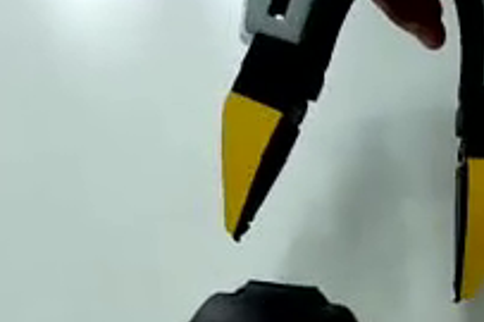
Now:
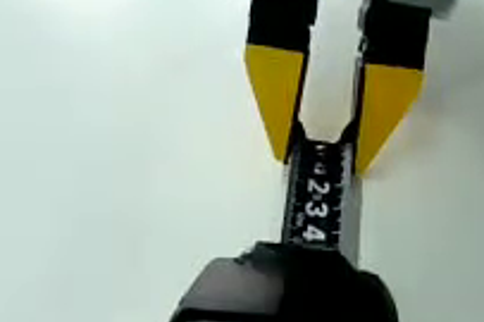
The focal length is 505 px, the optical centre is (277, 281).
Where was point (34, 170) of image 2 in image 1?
[67, 219]
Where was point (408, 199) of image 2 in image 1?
[406, 258]
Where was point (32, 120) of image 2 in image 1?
[66, 175]
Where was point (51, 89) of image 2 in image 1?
[85, 149]
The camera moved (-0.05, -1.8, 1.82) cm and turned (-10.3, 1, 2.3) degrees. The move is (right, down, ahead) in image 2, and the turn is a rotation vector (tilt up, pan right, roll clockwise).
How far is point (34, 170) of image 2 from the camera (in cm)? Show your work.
In image 1: (67, 219)
Lens distortion: too large to triangulate
Depth by eye ≈ 21.2 cm
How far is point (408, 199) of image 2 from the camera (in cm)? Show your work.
In image 1: (406, 258)
Lens distortion: too large to triangulate
Depth by eye ≈ 19.1 cm
